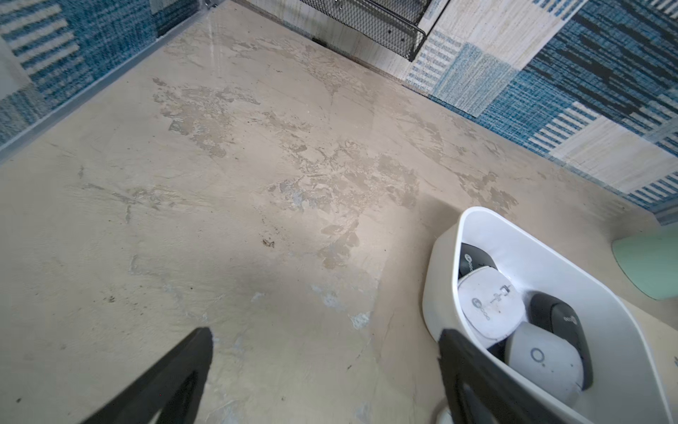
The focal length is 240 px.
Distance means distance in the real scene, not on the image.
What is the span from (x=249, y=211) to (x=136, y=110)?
0.582ft

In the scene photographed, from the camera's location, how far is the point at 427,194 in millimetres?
358

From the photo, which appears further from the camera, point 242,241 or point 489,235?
point 489,235

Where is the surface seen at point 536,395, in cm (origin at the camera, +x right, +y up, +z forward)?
(16.2, -13.8, 18.5)

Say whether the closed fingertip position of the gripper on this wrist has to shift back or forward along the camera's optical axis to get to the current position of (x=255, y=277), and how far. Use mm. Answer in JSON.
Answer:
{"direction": "forward", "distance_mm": 132}

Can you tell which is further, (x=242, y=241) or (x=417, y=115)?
(x=417, y=115)

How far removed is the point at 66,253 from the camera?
19.2 cm

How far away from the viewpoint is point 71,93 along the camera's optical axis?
0.279 m

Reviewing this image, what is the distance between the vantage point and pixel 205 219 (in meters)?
0.239

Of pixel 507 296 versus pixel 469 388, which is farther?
pixel 507 296

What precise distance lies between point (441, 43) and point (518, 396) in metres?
0.560

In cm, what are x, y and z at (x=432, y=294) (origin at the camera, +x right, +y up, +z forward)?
(10.6, -8.5, 24.2)

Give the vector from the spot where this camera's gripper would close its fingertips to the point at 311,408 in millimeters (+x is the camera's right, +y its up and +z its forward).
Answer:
(-14, -103, 97)

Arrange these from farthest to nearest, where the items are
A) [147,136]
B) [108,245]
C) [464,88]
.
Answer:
[464,88] > [147,136] > [108,245]

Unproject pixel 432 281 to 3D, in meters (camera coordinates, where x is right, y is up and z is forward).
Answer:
(0.111, -0.076, 0.255)

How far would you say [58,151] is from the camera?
22.8 cm

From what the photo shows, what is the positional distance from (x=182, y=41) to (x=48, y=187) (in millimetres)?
266

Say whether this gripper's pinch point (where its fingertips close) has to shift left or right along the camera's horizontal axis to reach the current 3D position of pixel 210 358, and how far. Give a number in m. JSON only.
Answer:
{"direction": "left", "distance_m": 0.047}

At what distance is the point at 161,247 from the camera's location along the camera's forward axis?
0.215m

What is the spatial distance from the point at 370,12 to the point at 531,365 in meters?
0.465

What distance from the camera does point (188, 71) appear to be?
333mm

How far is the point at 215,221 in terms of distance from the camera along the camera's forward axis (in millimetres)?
242

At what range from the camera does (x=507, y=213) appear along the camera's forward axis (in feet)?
1.308

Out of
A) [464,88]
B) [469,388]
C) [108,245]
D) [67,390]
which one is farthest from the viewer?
[464,88]

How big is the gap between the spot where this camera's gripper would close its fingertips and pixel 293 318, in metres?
0.138

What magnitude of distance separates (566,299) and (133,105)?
581 mm

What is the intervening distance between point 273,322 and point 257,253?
0.063m
